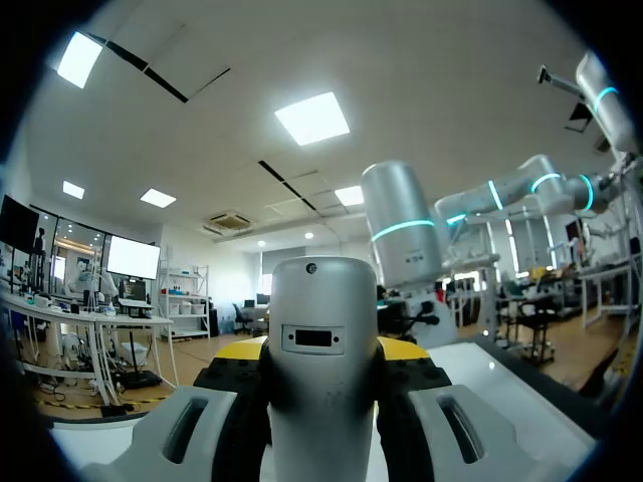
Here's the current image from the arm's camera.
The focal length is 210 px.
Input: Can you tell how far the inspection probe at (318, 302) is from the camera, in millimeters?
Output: The camera is 78 mm from the inspection probe at (318, 302).
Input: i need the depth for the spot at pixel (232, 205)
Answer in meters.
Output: 3.550 m, roughly.
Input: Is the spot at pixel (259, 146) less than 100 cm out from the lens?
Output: no
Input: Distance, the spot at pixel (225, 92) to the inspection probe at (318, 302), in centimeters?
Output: About 210.1 cm.
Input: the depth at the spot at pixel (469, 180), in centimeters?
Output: Roughly 286.1 cm from the viewpoint.
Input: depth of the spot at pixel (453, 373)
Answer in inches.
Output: The camera is 14.7 in from the spot at pixel (453, 373).
